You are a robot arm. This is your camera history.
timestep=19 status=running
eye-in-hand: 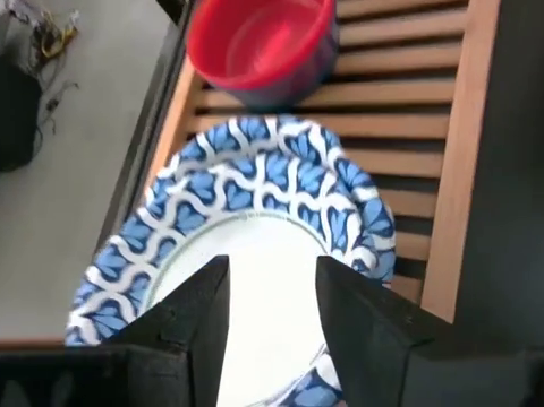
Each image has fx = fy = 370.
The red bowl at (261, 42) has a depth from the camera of 12.5 inches.
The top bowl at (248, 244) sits 10.0 inches from the camera.
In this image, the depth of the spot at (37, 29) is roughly 96.8 inches.
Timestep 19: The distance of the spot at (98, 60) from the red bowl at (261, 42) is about 84.0 inches.
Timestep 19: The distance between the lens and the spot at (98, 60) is 81.3 inches.
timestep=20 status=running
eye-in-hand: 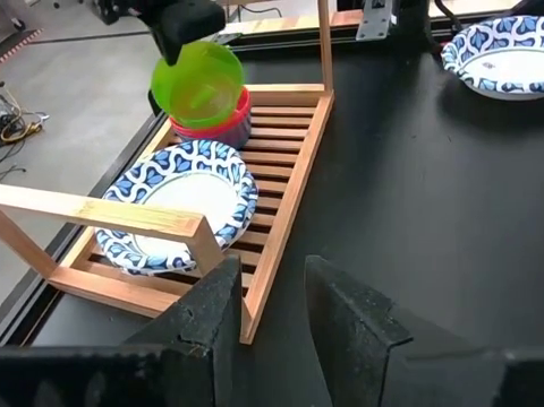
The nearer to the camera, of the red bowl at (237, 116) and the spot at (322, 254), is the spot at (322, 254).
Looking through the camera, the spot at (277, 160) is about 19.5 inches away.
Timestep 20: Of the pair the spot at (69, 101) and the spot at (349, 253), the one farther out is the spot at (69, 101).
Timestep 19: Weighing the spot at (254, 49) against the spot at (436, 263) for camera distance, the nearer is the spot at (436, 263).
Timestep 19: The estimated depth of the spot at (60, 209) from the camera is 71.2 inches.
